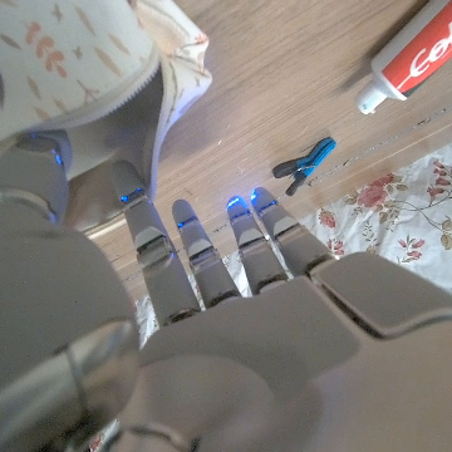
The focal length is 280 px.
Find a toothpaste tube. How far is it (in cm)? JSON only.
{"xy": [447, 23], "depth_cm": 16.8}
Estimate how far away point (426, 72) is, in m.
0.186
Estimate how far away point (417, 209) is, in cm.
60.2
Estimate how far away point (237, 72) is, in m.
0.167
